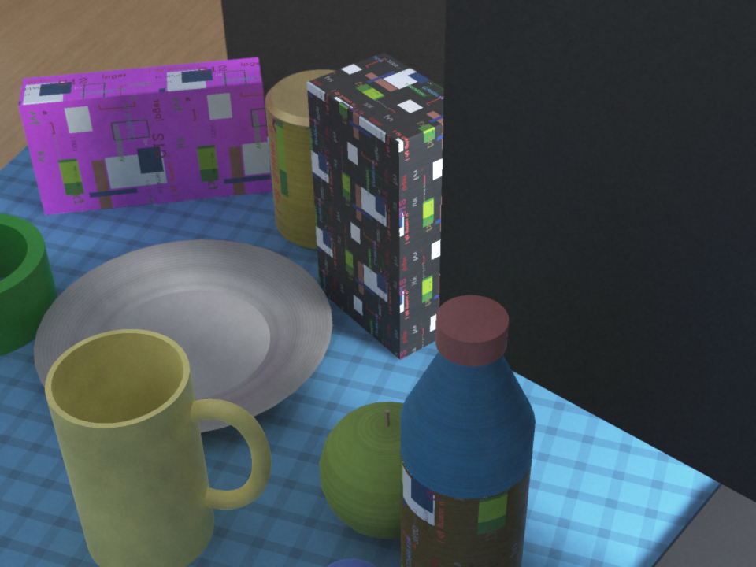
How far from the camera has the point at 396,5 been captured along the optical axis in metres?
1.187

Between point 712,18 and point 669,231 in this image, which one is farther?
point 669,231

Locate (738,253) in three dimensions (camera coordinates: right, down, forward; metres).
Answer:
(0.148, -0.012, 0.475)

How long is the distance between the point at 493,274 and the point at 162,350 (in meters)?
0.173

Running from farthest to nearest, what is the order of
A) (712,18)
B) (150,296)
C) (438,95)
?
(150,296) → (438,95) → (712,18)

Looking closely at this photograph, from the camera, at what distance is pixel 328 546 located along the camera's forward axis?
24.52 inches

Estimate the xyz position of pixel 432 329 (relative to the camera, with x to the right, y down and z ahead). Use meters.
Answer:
(0.035, 0.030, 0.741)

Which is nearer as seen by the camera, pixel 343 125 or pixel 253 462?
pixel 253 462

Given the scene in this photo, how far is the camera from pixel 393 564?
0.613 metres

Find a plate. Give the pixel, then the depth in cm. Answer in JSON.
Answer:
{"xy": [210, 310], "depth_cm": 77.1}

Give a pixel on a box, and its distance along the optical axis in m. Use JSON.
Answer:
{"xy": [379, 197], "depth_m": 0.674}

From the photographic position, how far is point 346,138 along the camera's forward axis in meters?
0.678

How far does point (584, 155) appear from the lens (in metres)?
0.504

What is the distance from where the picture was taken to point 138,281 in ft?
2.582

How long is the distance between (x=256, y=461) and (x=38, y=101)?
0.358 meters

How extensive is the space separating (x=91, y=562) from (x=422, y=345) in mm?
247

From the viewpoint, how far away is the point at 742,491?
54.1cm

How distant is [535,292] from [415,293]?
0.498ft

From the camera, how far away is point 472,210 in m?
0.570
